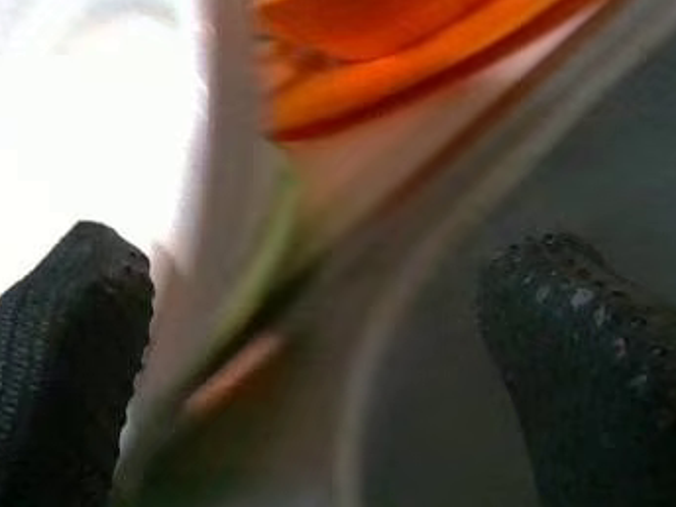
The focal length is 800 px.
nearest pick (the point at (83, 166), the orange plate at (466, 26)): the point at (83, 166)
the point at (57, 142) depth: 7.6 inches
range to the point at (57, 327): 2.9 inches
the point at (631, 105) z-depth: 10.6 inches
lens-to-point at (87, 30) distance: 7.3 inches
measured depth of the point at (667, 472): 2.7 inches
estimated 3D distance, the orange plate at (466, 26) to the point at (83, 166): 8.3 inches
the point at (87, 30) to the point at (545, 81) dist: 6.5 inches
